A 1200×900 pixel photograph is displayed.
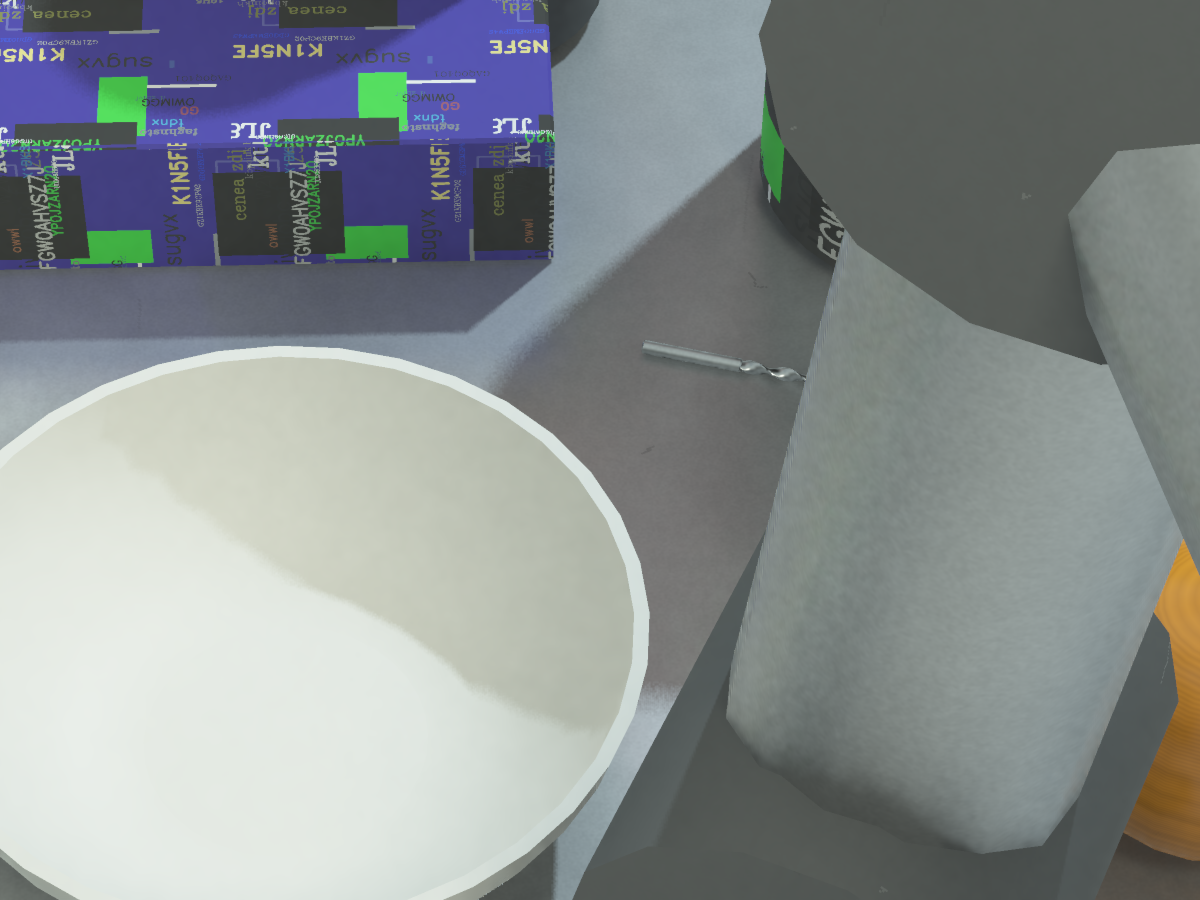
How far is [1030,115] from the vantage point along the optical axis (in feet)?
1.541

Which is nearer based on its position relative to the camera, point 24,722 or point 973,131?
point 973,131

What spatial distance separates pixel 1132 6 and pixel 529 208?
0.417 metres

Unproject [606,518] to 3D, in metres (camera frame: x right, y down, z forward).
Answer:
(0.001, 0.014, 0.771)

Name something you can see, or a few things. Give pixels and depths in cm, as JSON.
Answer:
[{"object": "bowl", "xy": [303, 634], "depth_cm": 79.9}]

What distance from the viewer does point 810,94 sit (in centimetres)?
48.3

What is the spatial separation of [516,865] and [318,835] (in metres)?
0.060

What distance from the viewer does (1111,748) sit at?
2.129ft

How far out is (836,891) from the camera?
0.607 meters

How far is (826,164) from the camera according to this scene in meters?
0.490

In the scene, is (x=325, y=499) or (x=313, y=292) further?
(x=313, y=292)

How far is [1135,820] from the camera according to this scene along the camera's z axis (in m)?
0.747

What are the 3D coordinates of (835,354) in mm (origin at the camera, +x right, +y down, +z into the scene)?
(34, -14, 555)

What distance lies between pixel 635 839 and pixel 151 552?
20.6cm

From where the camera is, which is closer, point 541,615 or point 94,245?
point 541,615

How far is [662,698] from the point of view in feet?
2.609

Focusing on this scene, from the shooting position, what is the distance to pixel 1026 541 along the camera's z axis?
55.1 cm

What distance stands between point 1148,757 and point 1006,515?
134 mm
